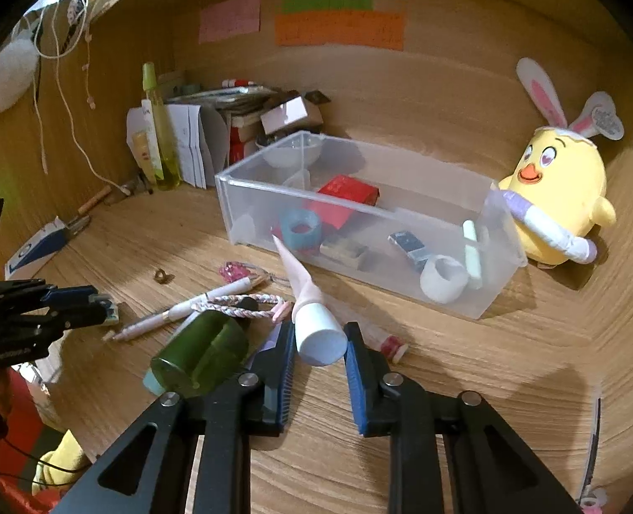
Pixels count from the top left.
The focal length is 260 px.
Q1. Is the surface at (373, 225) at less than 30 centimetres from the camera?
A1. yes

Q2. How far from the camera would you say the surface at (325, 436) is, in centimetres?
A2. 12.8 centimetres

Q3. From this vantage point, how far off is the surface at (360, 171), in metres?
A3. 0.318 metres

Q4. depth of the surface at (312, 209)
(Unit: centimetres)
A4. 19.3 centimetres

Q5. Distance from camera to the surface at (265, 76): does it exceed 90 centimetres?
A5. no

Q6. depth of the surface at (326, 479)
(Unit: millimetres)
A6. 106 millimetres

